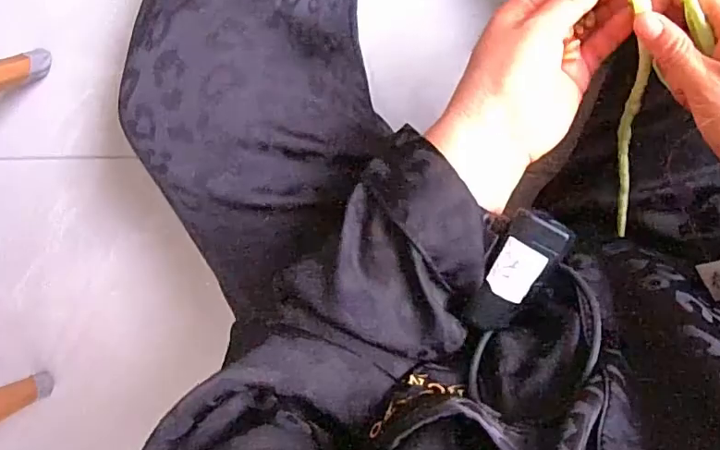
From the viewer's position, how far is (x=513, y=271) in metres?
0.285

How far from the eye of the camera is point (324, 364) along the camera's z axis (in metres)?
0.274

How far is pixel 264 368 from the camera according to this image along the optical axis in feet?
0.865

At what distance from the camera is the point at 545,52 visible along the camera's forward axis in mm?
276

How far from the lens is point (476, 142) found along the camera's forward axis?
0.921ft

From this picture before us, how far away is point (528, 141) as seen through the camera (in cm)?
29.4

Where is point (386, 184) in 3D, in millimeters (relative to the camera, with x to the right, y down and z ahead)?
(13, -20, 291)

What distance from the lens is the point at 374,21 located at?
19.22 inches

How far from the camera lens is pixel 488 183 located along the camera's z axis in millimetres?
291

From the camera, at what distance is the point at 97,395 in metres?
0.655
